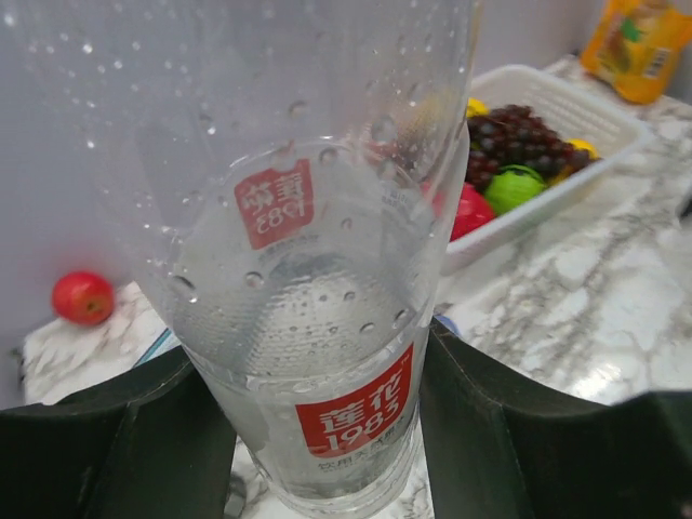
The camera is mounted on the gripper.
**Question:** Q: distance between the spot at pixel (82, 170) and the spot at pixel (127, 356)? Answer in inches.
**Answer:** 10.1in

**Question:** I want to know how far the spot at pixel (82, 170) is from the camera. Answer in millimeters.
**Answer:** 535mm

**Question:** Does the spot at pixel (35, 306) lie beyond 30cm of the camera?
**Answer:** yes

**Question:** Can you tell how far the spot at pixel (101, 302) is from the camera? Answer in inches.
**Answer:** 24.0in

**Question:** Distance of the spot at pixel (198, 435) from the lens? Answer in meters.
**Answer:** 0.094m

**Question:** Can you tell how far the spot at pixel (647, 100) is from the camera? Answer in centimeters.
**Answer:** 70.7cm

